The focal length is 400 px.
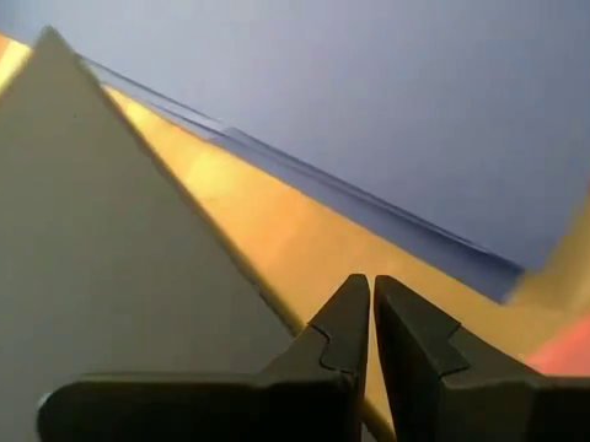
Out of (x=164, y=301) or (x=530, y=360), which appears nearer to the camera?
(x=530, y=360)

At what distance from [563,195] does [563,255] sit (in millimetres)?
18

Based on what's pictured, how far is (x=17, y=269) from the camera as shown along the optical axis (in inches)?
7.30

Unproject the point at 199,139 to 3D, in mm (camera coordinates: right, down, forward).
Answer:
(-37, -32, 160)

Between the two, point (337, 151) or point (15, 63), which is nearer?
point (337, 151)

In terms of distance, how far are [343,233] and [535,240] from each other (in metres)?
0.058

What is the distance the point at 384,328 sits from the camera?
8.6 centimetres

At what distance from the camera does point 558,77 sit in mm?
113

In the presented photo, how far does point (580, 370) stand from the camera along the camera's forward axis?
0.101 meters

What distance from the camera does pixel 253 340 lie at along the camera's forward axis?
0.138m

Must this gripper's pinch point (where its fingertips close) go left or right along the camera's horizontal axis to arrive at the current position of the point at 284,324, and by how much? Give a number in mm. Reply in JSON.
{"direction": "left", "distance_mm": 23}

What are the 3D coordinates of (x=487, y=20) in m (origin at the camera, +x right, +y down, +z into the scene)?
(0.063, -0.065, 0.124)

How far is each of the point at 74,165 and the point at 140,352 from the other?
88mm

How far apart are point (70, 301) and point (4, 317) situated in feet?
0.125

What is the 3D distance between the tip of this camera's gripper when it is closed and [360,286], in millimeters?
15

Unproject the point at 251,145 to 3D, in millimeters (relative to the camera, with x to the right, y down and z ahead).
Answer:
(-16, -28, 150)

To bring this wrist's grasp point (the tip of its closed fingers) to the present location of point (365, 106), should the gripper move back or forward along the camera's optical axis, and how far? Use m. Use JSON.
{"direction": "forward", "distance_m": 0.027}

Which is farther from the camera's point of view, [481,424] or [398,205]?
[398,205]

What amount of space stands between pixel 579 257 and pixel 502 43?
7.0 cm

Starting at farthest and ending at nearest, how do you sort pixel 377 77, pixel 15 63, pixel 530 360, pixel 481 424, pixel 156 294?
pixel 15 63
pixel 156 294
pixel 377 77
pixel 530 360
pixel 481 424

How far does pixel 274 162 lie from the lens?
14.6 centimetres

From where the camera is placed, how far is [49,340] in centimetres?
17.2

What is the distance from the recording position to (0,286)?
188mm

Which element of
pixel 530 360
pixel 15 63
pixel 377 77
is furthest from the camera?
pixel 15 63

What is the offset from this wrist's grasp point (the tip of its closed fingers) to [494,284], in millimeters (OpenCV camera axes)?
(39, -1, 4)

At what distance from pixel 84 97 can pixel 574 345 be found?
0.211 meters

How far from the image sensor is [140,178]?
0.548 feet
